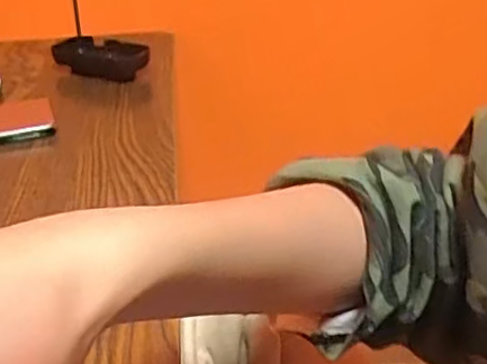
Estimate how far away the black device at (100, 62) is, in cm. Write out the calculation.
Edge pixels: (51, 48), (146, 64)
True size: about 10.5 cm
Apparent size = sqrt((146 - 51)^2 + (64 - 48)^2) = 96 px
Focal length: about 690 px
Depth = focal length * true size / apparent size = 690 * 10.5 / 96 = 75.5 cm
